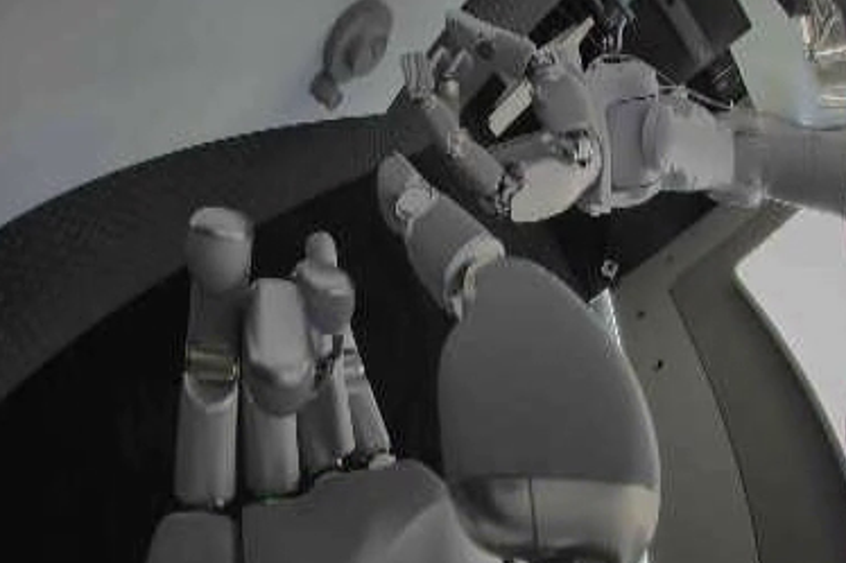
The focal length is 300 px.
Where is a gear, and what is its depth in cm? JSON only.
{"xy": [356, 44], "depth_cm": 18.7}
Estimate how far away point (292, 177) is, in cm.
32.2
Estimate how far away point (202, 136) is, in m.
0.158
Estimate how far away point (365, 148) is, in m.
0.436
